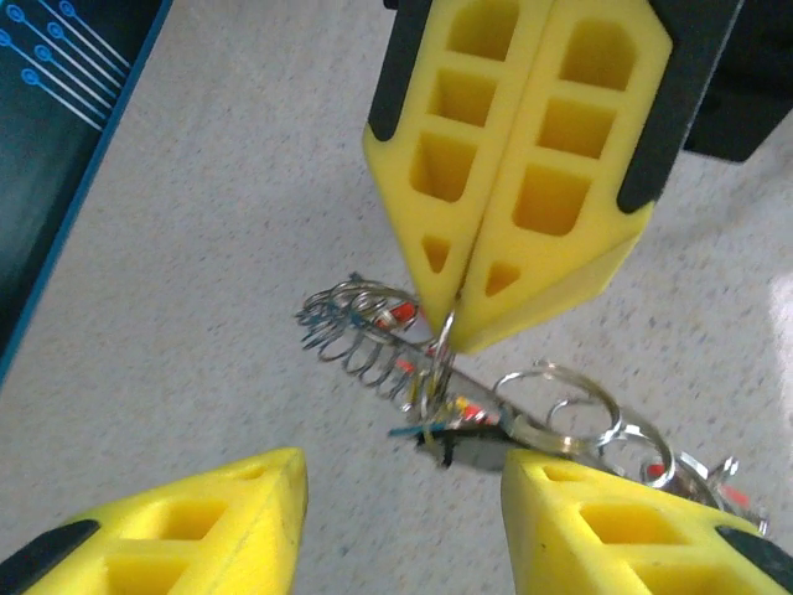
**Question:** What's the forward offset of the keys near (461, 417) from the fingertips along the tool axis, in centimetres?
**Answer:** 0.8

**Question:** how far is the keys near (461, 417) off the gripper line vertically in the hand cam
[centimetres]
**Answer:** 0.8 up

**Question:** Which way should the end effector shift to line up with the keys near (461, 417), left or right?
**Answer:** right

